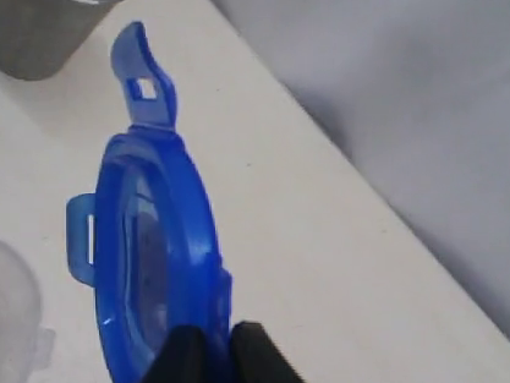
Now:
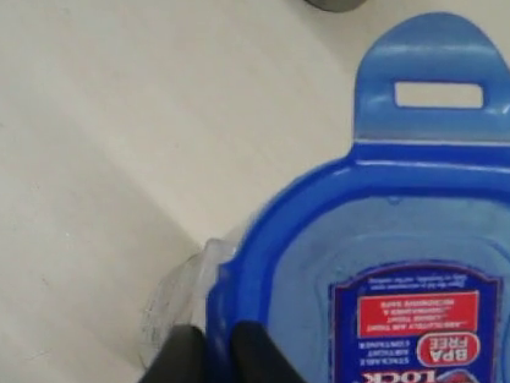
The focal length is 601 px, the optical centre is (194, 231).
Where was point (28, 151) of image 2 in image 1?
out of view
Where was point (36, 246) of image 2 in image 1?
out of view
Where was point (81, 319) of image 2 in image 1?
out of view
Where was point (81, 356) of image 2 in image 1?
out of view
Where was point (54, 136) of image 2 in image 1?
out of view
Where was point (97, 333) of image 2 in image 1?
out of view
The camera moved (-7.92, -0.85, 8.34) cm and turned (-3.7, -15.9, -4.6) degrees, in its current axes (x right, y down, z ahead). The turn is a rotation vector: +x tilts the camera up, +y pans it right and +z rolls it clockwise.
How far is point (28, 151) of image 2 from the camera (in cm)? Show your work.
Match in image 1: out of view, so can't triangulate
Depth ≈ 30.7 cm
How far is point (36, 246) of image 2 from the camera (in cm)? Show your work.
Match in image 1: out of view, so can't triangulate
Depth ≈ 29.9 cm
